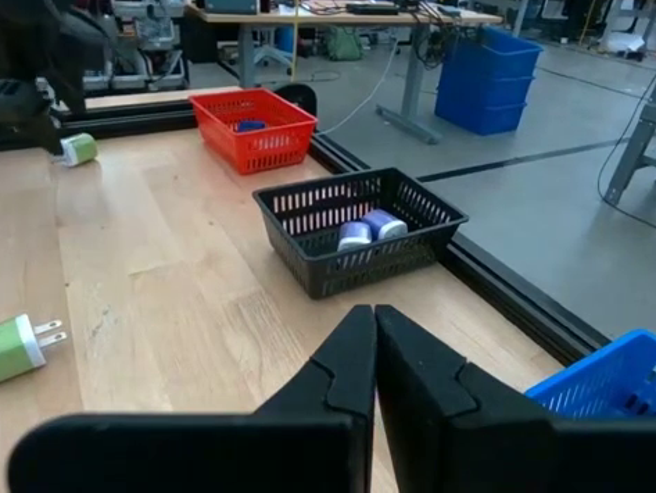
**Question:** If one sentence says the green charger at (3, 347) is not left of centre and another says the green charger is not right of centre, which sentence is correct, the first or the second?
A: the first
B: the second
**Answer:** B

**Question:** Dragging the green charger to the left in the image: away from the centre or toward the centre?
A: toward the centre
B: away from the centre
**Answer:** B

